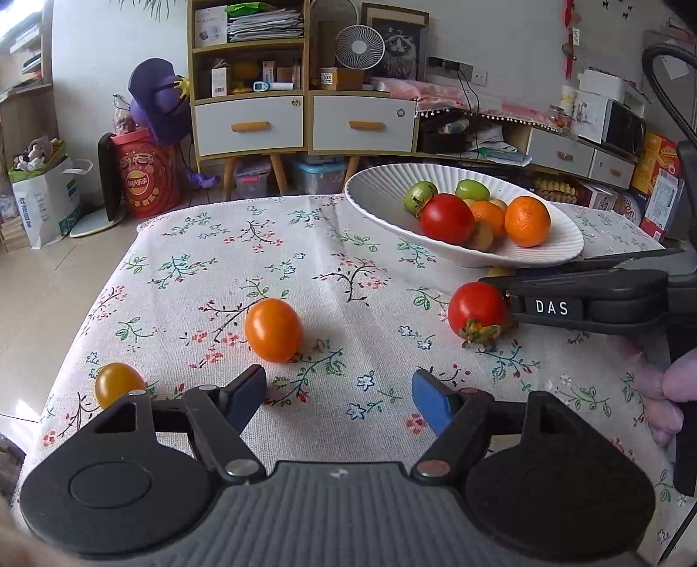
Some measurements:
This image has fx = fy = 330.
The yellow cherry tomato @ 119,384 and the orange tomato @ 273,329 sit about 8 cm from each other.
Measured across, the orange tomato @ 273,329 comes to 3 cm.
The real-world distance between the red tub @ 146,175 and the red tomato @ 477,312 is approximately 116 cm.
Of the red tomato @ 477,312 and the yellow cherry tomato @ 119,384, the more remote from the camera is the red tomato.
